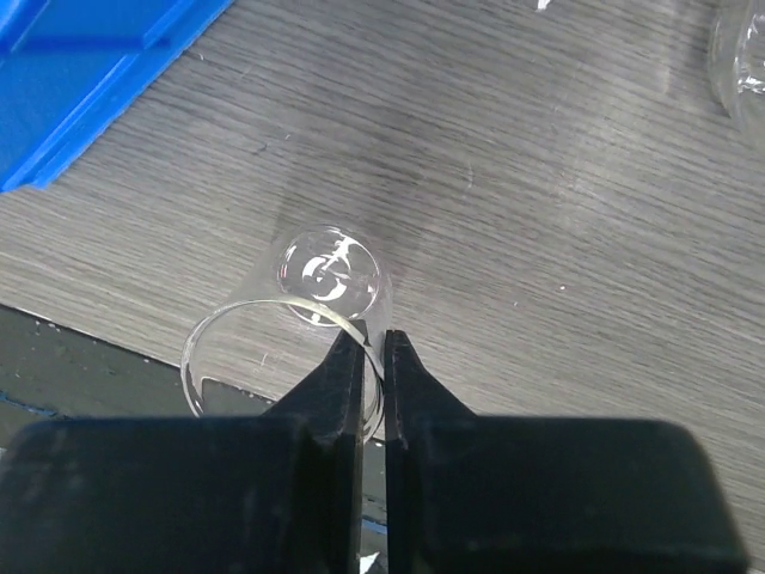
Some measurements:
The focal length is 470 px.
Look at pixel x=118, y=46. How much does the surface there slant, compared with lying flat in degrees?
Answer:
90 degrees.
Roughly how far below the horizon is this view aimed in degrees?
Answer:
61 degrees.
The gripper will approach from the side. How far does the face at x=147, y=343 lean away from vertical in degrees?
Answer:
90 degrees.
